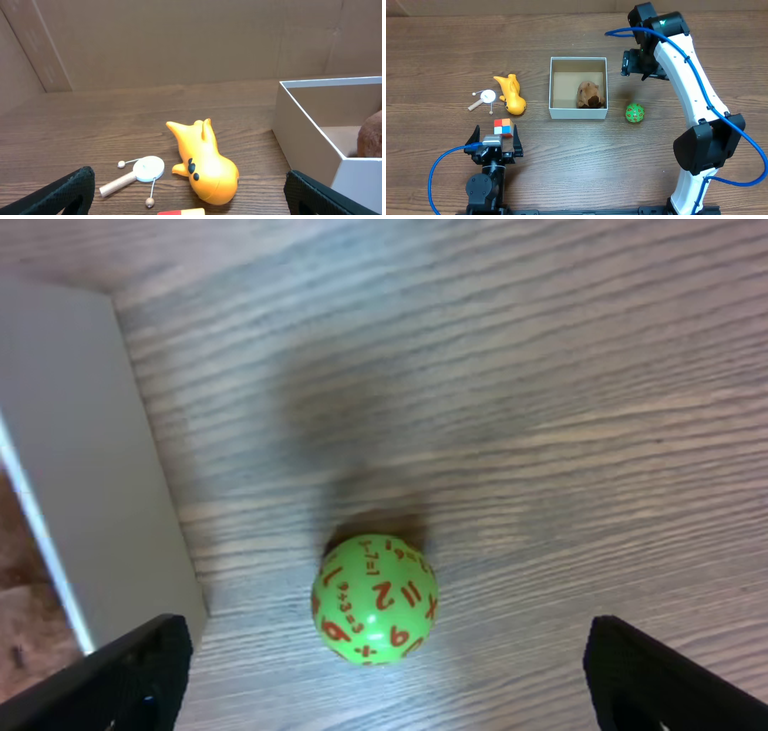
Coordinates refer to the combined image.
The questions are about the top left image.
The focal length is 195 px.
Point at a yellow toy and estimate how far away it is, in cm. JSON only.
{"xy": [206, 164], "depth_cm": 24.1}
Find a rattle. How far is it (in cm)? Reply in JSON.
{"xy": [140, 174], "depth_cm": 30.0}
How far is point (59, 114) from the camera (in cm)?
51.0
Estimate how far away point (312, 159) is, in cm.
23.2
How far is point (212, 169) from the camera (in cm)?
23.6
